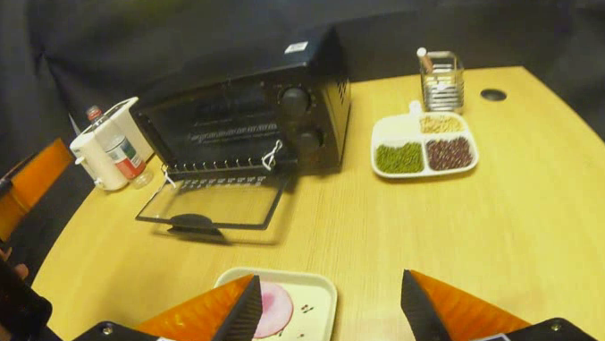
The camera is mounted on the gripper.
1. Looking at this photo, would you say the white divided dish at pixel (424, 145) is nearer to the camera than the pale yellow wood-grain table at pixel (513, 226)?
no
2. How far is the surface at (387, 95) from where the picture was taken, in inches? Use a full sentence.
The surface at (387, 95) lies at roughly 23.9 in from the camera.
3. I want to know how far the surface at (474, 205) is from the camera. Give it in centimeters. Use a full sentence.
The camera sees the surface at (474, 205) at a depth of 31.1 cm.
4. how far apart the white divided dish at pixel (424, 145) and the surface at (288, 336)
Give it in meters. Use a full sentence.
The distance from the white divided dish at pixel (424, 145) to the surface at (288, 336) is 0.360 m.
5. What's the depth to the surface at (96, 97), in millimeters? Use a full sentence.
The surface at (96, 97) is at a depth of 839 mm.
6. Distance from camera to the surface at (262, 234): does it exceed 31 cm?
yes
